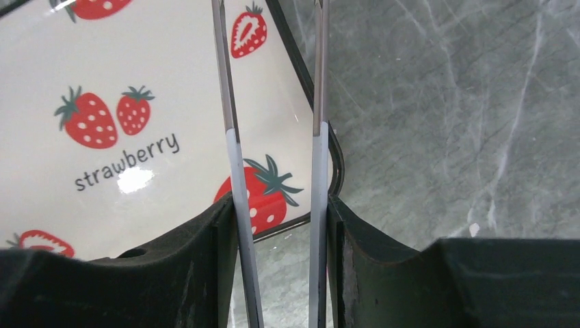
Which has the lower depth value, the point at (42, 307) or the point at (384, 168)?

the point at (42, 307)

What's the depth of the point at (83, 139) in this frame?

265 millimetres

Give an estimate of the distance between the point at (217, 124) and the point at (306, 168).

83 millimetres

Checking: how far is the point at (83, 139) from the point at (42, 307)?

282 millimetres

